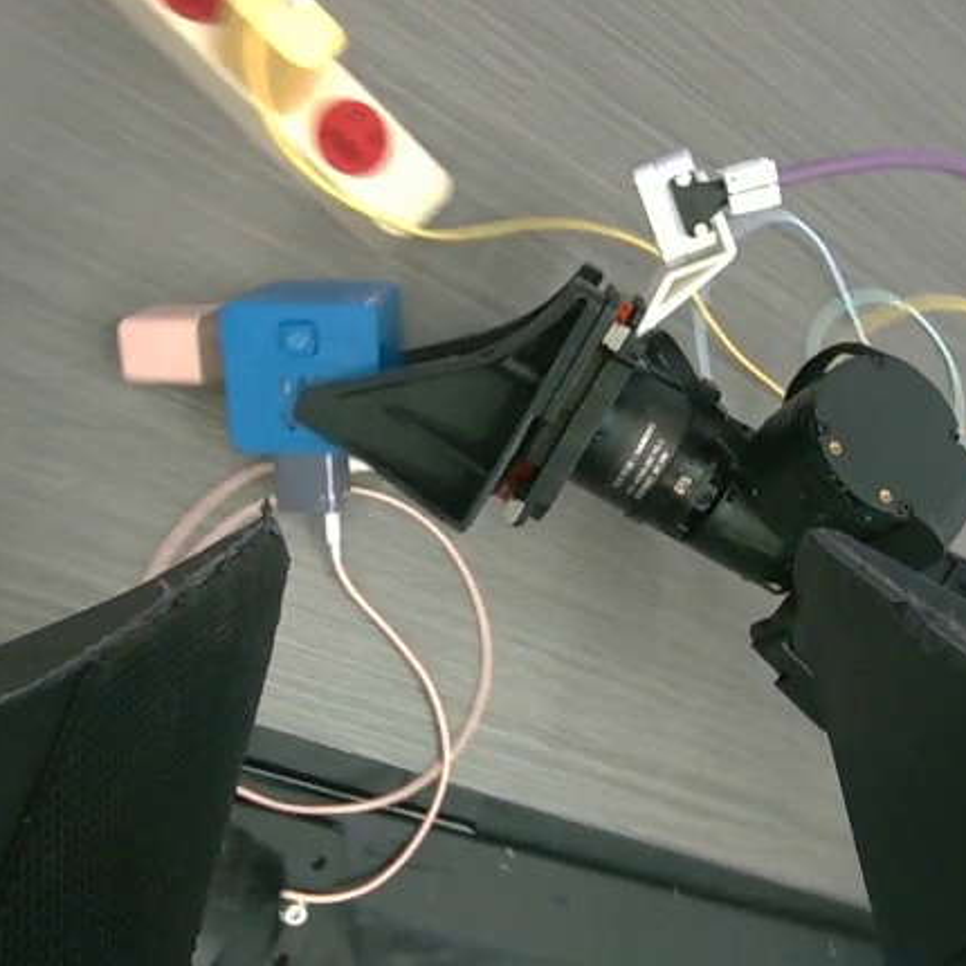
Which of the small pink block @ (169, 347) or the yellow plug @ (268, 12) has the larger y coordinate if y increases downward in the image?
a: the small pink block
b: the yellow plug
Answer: a
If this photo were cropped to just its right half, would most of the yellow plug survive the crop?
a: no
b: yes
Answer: a
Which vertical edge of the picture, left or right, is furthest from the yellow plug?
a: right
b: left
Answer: a
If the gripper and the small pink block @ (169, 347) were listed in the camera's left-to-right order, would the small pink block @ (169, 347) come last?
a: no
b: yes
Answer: a
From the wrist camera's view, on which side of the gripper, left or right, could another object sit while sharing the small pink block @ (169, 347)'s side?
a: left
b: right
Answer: a
